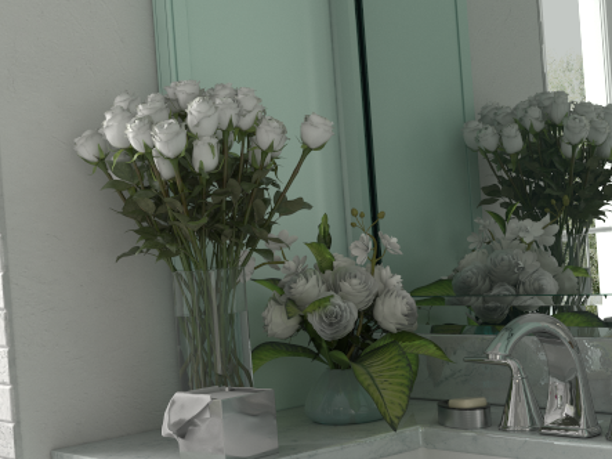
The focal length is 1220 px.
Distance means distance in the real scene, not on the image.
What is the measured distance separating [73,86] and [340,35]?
0.62 meters

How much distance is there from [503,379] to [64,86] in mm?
991

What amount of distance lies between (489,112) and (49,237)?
0.86 m

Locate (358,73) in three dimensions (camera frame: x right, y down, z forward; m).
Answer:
(0.11, -0.33, 2.58)

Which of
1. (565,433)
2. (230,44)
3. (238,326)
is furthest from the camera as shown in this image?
(230,44)

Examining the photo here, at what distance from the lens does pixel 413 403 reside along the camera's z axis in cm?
246

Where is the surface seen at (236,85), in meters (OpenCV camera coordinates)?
(-0.14, -0.29, 2.46)

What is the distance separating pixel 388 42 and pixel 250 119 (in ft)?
1.78

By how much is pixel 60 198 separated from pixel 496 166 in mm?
820

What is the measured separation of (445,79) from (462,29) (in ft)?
0.34

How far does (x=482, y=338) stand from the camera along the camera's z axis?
2359 mm

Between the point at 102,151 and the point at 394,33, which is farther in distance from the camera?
the point at 394,33

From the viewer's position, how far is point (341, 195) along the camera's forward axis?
263 centimetres

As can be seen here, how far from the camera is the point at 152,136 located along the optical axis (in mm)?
2015

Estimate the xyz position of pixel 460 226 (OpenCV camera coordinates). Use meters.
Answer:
(0.30, -0.01, 2.40)

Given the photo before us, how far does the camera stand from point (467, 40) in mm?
2364

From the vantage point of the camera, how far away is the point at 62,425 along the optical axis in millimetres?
2230

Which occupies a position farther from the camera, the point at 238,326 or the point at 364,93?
the point at 364,93

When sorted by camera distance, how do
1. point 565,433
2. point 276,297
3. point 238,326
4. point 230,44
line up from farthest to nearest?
1. point 230,44
2. point 276,297
3. point 238,326
4. point 565,433

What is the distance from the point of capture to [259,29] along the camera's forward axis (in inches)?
98.5

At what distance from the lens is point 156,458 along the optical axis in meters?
2.05

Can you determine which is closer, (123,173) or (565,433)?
(565,433)

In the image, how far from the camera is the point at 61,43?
7.43ft
